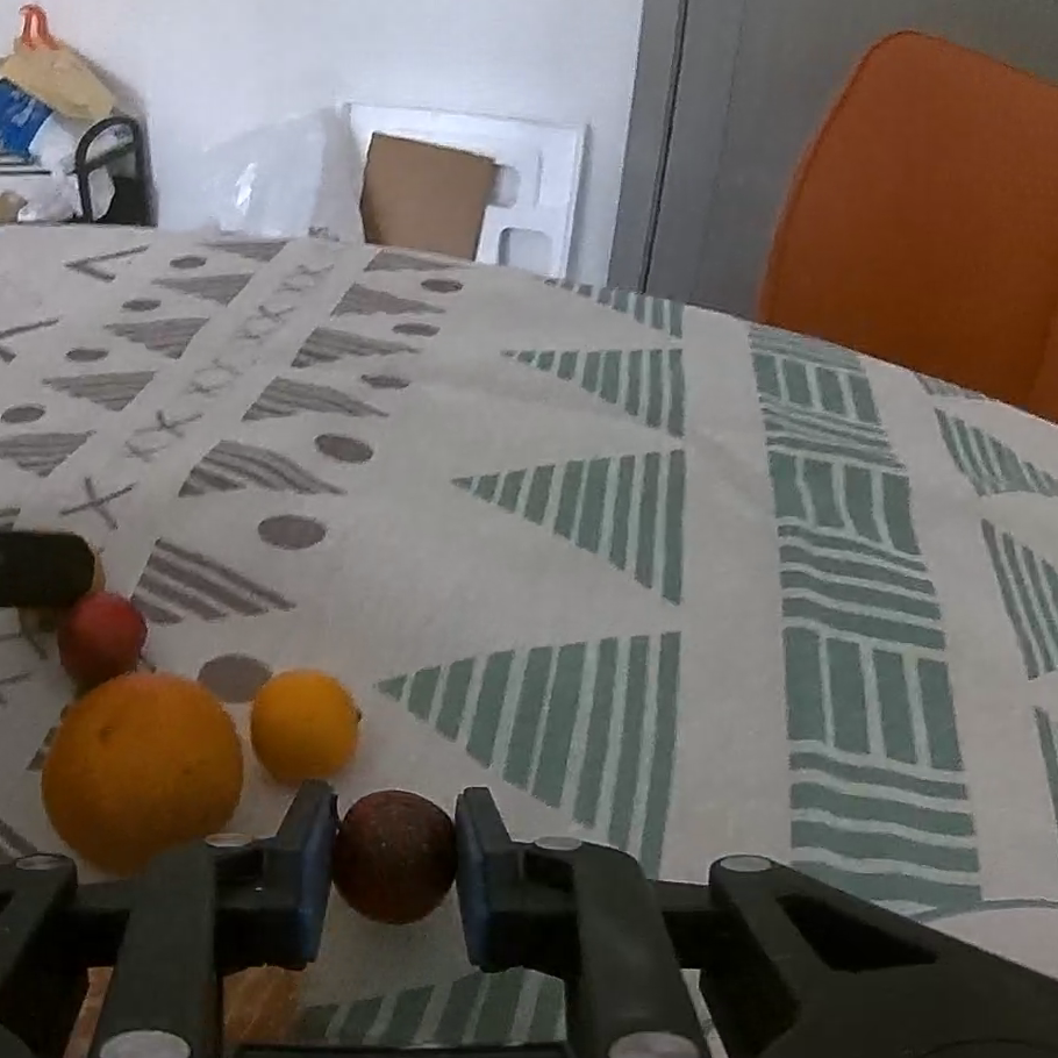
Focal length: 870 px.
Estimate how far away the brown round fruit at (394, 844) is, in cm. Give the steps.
Real size ≈ 2.0 cm
Endpoints: (394, 791), (394, 923)
Size in pixels = 923 - 791 = 132 px
Depth = focal length · real size / size in pixels = 870 · 2.0 / 132 = 13.2 cm
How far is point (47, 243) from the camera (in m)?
0.44
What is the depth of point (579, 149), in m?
1.38
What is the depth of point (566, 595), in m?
0.23
